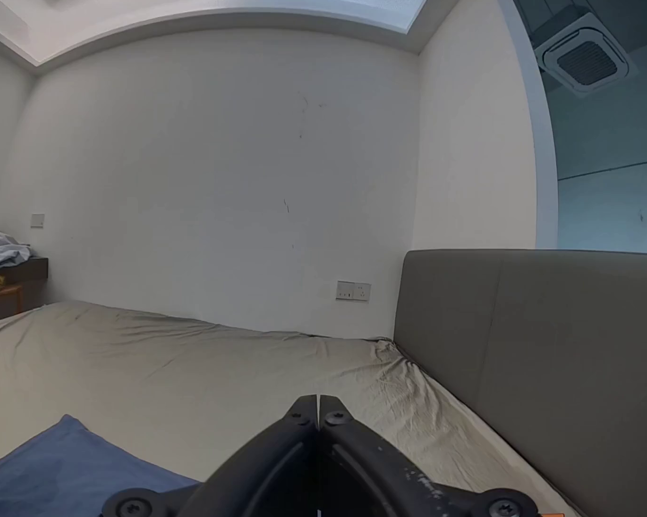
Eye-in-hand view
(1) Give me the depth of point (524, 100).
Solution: approx. 23.0 in
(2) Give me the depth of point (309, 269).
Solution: approx. 52.6 in
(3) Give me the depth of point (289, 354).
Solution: approx. 40.6 in
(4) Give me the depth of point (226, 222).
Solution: approx. 50.8 in
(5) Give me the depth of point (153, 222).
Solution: approx. 49.0 in
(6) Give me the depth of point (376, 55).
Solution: approx. 53.8 in
